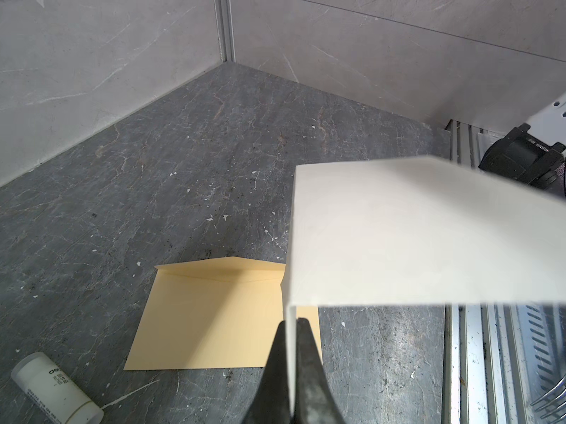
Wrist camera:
Prompt: What's the horizontal offset of the white glue stick near [57, 389] from the tool tip in this view?
Response: Left by 22.4 centimetres

Prompt: How far must the end effector move forward until its tips are level with the white glue stick near [57, 389]?
Response: Around 6.9 centimetres

Prompt: on the wrist cam picture how far up or down is the white glue stick near [57, 389] from where the fingers aim
Response: Down by 16.5 centimetres

